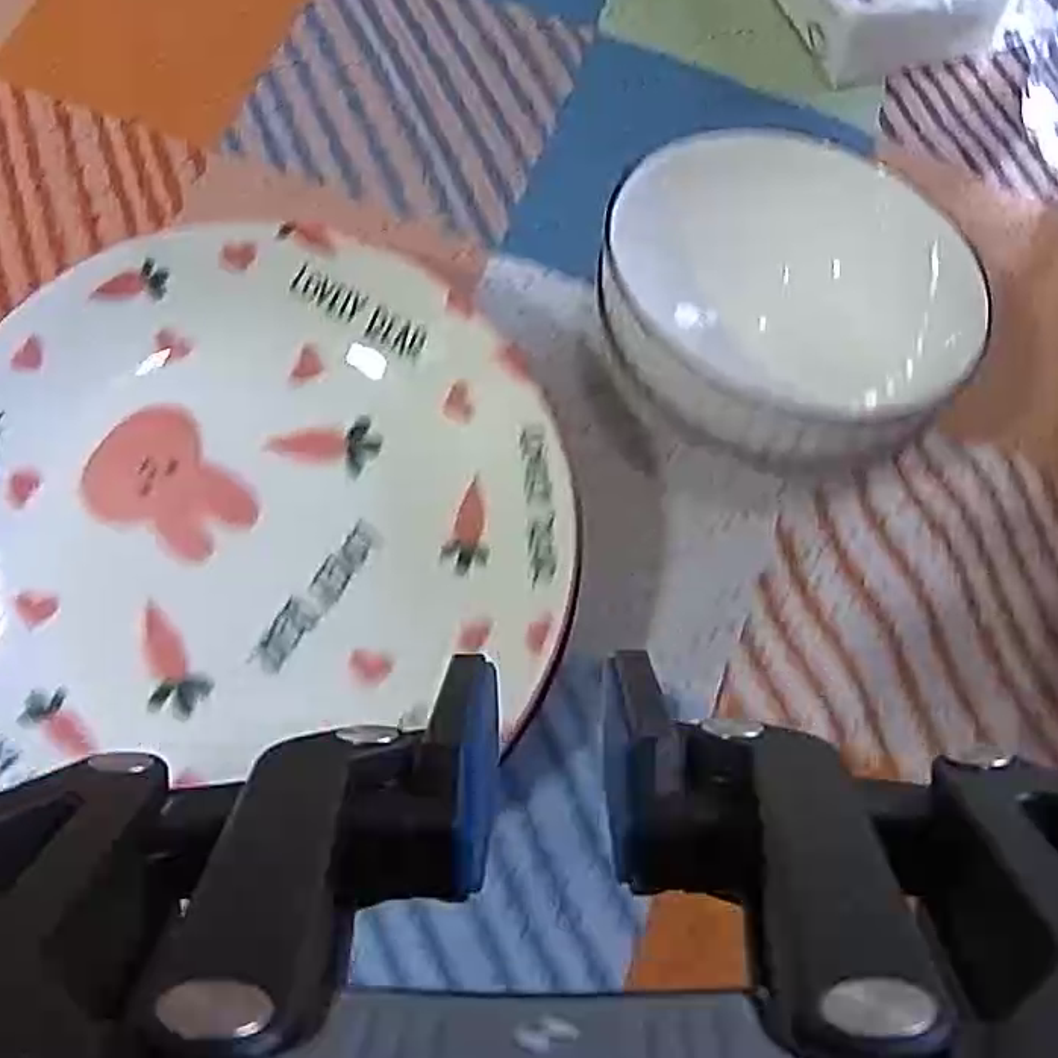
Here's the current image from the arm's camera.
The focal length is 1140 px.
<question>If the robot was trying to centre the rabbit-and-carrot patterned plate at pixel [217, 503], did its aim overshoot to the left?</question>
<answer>no</answer>
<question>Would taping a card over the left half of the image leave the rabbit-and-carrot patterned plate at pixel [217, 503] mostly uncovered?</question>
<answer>no</answer>
